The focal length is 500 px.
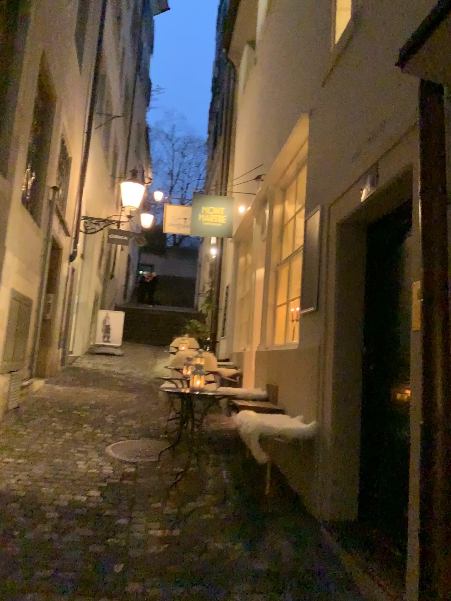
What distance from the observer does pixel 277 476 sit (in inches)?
145

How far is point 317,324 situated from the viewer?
11.2 ft

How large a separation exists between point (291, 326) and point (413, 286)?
2008mm

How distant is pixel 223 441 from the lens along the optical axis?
4.72 metres

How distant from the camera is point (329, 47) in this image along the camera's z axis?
143 inches

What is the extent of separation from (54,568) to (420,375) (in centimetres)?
199

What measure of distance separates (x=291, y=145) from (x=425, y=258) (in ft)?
9.23

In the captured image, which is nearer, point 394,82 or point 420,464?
point 420,464

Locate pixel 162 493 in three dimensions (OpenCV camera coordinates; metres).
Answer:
(-0.46, 1.45, 3.63)

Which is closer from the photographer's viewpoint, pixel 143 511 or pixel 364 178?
pixel 364 178

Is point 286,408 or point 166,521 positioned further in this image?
point 286,408

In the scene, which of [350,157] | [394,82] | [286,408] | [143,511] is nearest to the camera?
[394,82]

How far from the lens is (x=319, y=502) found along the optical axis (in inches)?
125

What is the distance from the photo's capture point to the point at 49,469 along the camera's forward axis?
3.83m

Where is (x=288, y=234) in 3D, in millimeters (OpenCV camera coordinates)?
(554, -510, 4293)

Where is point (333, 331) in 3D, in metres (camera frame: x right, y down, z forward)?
(0.70, 0.24, 3.22)

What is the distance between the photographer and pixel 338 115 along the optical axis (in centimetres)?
333

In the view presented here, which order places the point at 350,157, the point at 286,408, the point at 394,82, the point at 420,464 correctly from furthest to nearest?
the point at 286,408 > the point at 350,157 > the point at 394,82 > the point at 420,464

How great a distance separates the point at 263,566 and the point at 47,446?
2.47 m

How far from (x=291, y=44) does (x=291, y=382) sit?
3.10 metres

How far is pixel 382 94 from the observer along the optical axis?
260 centimetres

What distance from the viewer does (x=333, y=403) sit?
316 cm

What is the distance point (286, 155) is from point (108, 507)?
3.25 m
